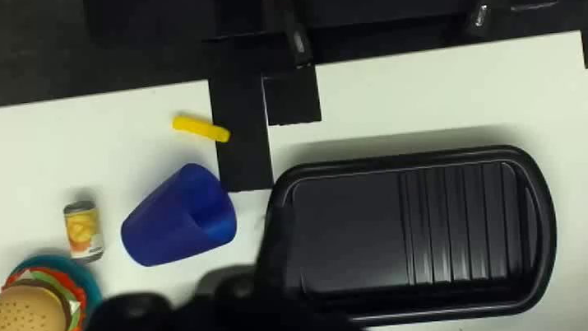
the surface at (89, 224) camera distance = 586 millimetres.
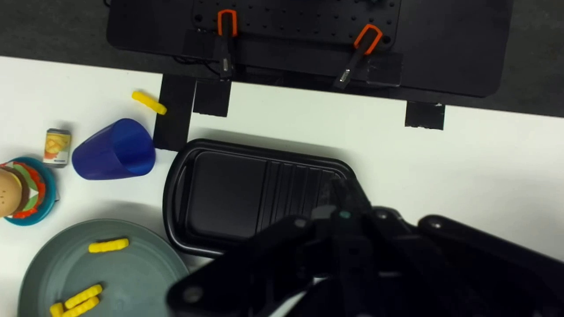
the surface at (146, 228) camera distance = 423 millimetres.
